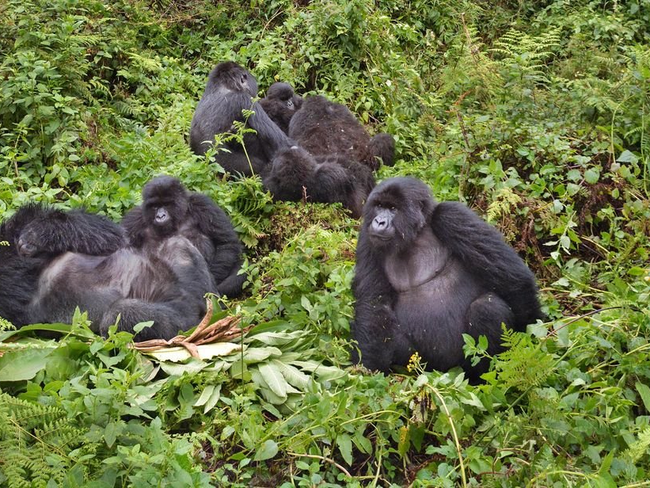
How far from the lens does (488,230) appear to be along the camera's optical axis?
458cm

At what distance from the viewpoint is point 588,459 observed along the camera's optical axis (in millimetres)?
3600

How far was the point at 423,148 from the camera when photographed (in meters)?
7.87

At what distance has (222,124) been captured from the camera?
777cm

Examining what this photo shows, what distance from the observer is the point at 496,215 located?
5437 mm

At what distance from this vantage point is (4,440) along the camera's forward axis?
10.6 ft

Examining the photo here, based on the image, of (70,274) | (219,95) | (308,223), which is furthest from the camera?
(219,95)

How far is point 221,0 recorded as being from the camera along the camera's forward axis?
1002 cm

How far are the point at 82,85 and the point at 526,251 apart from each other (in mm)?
4814

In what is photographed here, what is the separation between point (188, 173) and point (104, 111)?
7.25 feet

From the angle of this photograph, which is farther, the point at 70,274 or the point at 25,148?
the point at 25,148

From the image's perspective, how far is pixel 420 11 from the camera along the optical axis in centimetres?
986

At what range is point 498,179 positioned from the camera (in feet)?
19.1

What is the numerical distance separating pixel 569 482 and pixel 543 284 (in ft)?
7.55

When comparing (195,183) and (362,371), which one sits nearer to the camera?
(362,371)

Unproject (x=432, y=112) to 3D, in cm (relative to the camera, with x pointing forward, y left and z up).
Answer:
(825, -113, 137)

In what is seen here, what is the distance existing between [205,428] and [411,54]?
6.69 metres

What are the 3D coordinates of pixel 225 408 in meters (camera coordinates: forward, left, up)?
(3.91, 0.50, -0.82)

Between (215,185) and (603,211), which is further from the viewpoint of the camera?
(215,185)

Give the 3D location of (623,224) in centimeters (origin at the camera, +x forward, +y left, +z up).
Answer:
(555, -210, 14)

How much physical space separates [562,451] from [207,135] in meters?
5.15

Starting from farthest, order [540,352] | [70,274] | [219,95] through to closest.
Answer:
[219,95]
[70,274]
[540,352]

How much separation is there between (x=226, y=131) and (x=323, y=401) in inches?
182
